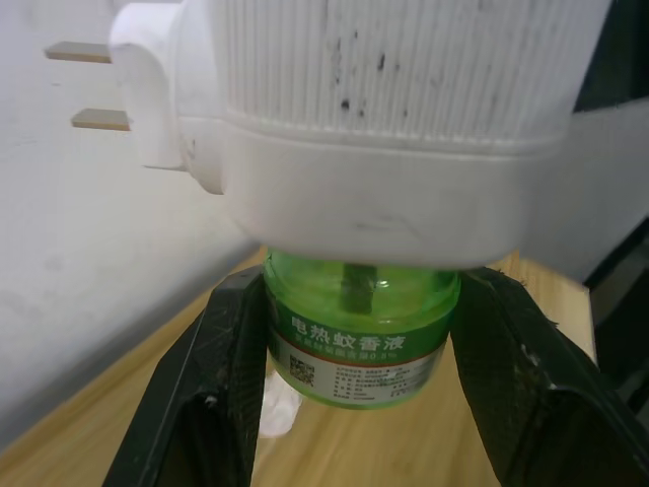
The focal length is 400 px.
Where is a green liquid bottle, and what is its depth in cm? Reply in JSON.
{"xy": [358, 339], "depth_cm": 6.8}
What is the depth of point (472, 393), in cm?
7.7
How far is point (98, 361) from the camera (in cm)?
23.9
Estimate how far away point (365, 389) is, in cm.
7.4
